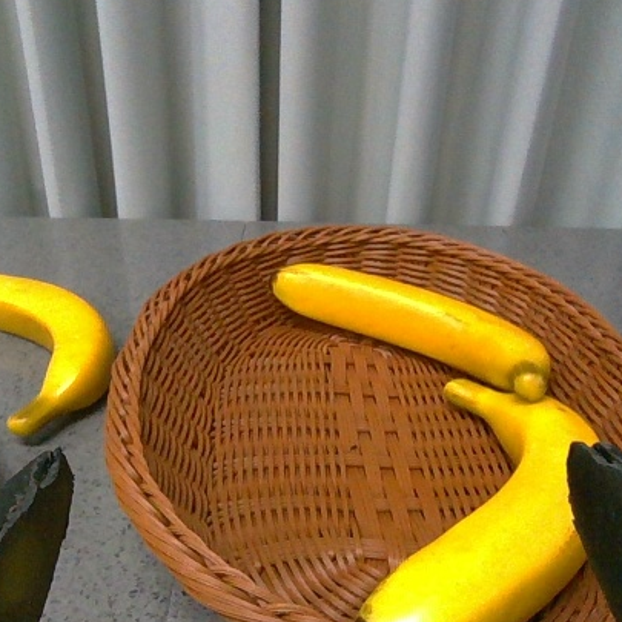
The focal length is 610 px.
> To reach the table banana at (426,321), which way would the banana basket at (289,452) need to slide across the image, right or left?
right
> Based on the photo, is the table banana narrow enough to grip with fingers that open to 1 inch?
no
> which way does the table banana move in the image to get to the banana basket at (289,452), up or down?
down
